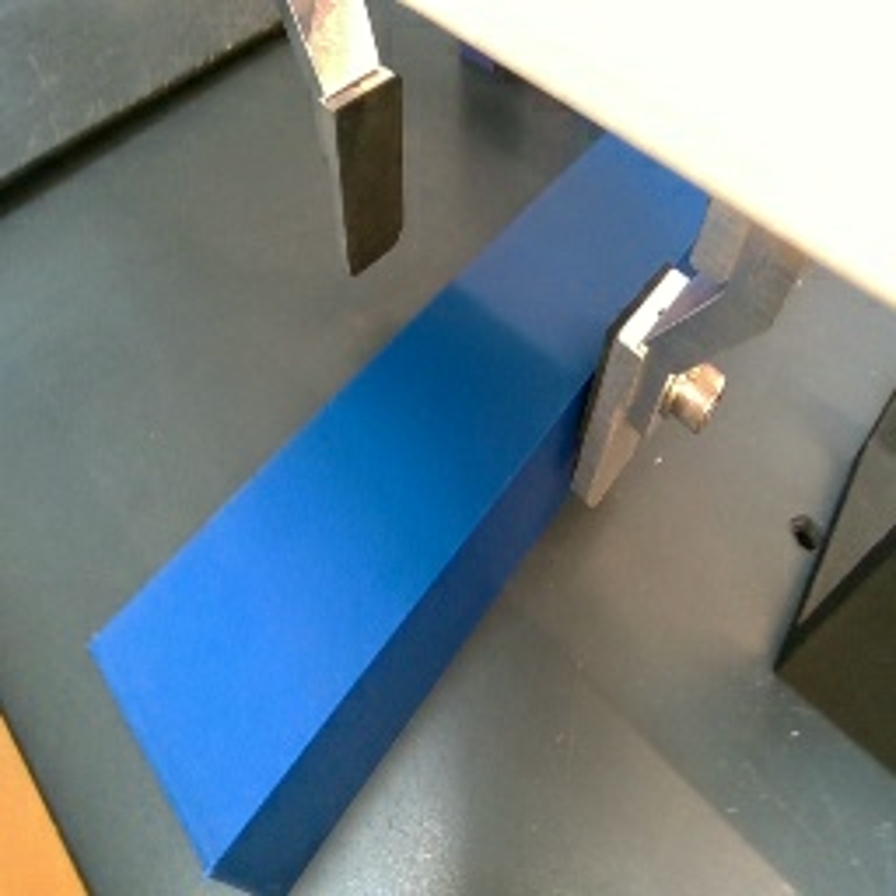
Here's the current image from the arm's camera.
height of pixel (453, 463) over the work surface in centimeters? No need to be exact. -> Roughly 4cm.
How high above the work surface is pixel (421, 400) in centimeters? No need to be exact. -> Roughly 3cm.
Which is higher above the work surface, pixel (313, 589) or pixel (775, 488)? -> Pixel (313, 589).
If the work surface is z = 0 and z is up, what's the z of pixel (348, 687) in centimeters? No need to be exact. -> Roughly 4cm.
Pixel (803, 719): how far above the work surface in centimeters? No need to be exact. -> Roughly 0cm.
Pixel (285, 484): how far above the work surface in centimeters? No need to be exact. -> Roughly 4cm.
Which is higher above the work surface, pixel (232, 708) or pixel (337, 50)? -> Pixel (337, 50).
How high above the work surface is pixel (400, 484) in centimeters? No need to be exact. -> Roughly 4cm.
